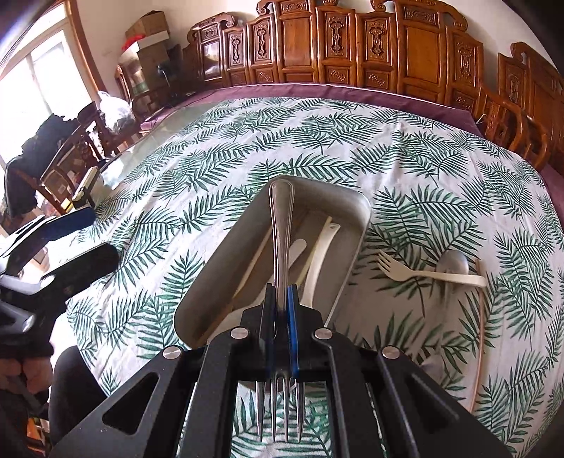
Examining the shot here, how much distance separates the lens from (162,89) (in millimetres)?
1223

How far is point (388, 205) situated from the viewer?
0.871ft

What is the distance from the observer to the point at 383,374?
5.7 centimetres

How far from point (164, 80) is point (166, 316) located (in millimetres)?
1770

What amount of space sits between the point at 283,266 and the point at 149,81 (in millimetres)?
1947

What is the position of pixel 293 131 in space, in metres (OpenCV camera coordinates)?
(0.026, -0.223, 0.420)

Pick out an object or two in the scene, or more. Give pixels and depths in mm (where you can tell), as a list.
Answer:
- single chopstick [482, 324]
- metal fork [281, 218]: 151 mm
- pale plastic fork [400, 272]: 208 mm
- small box [85, 183]
- metal spoon [455, 263]: 183 mm
- grey metal tray [360, 226]

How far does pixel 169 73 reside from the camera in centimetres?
114.3

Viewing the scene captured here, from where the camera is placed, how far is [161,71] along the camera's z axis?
3.573 feet

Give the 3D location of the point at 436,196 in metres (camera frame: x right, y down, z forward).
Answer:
(0.234, -0.063, 0.262)

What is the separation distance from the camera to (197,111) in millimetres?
671

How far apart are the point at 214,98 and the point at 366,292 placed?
4.642ft

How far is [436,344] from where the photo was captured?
15.6cm

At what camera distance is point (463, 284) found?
18.2 cm

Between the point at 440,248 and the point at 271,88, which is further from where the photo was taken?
the point at 271,88

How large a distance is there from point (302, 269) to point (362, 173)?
187 mm

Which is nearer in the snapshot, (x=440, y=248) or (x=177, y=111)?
(x=440, y=248)
